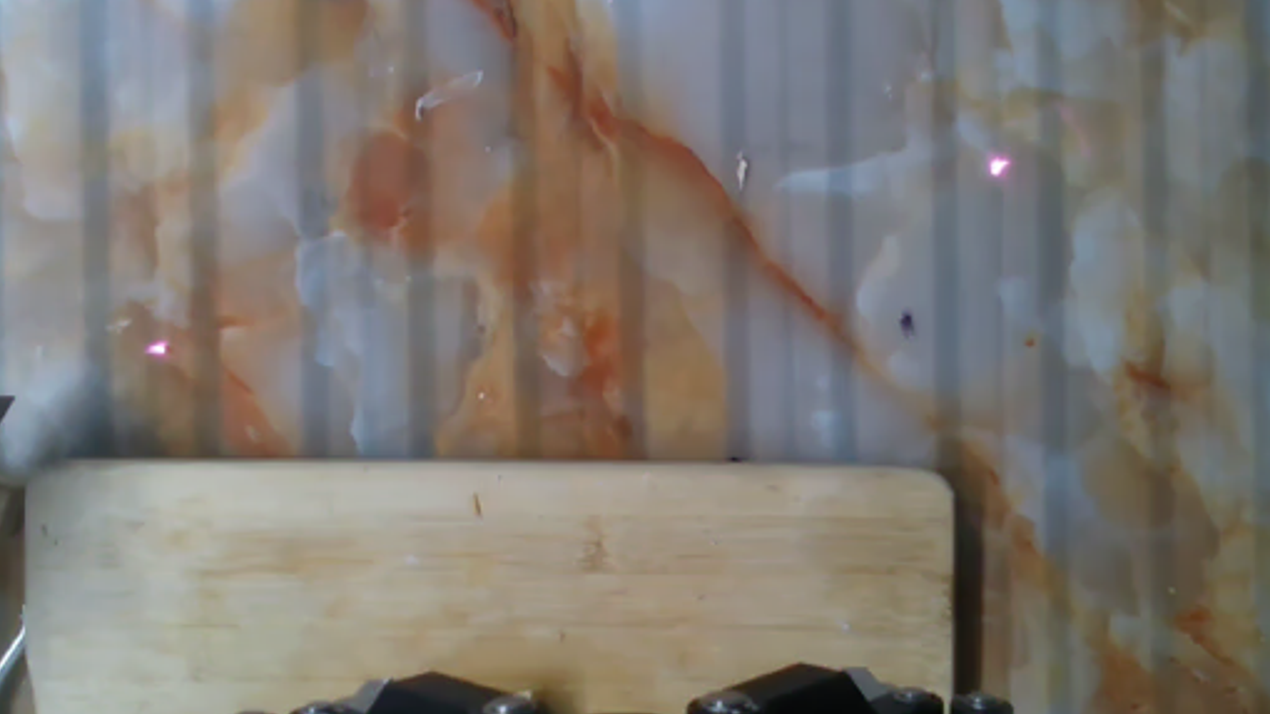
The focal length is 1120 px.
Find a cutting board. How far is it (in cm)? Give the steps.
Location: (608, 585)
Edge pixels: (29, 643), (951, 635)
Apparent span = √((951 − 29)² + (643 − 635)²) = 922 px
Actual span ≈ 33.3 cm
Distance = focal length × actual span / apparent span = 1120 × 33.3 / 922 = 40.5 cm
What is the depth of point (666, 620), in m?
0.41
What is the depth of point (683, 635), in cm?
41.2
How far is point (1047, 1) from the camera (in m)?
0.43
